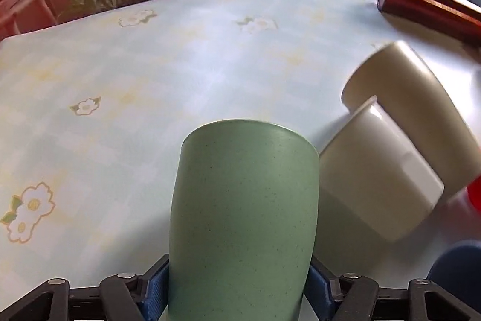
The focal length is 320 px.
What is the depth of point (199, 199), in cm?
11.4
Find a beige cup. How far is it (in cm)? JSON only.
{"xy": [394, 75], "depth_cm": 17.9}
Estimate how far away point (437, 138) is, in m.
0.169
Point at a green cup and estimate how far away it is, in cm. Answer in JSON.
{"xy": [247, 183], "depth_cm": 11.1}
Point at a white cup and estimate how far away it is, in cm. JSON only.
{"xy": [372, 169], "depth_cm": 15.2}
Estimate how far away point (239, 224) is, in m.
0.108
